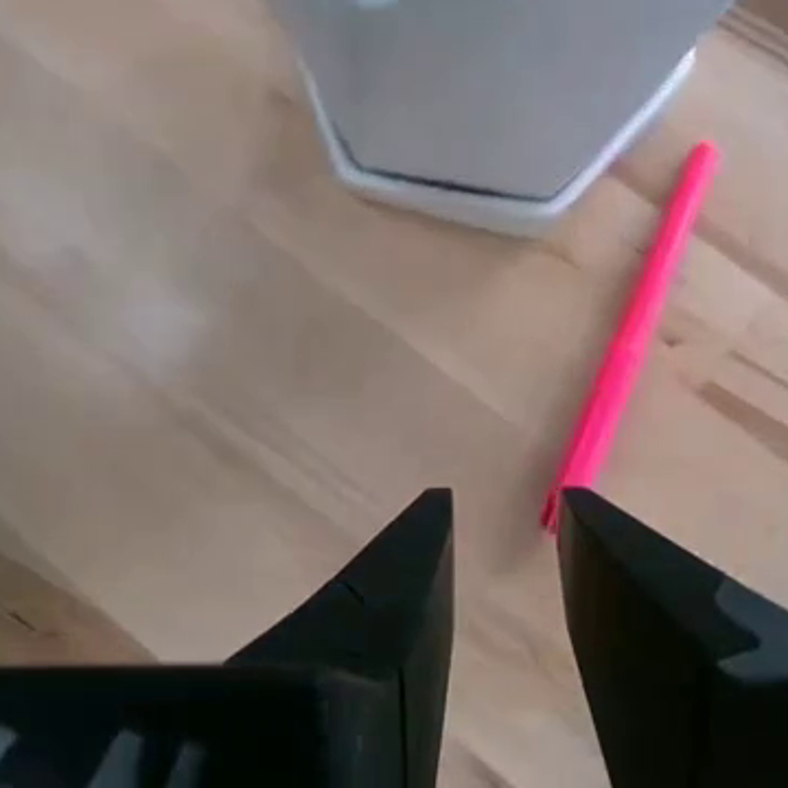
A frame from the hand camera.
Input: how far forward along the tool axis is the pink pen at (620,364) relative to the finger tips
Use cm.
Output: Along the tool axis, the pink pen at (620,364) sits beyond the tool tip by 12.5 centimeters.
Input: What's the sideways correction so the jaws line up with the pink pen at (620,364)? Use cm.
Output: Seen from the wrist camera, the pink pen at (620,364) is offset from the fingertips by 4.6 centimeters right.
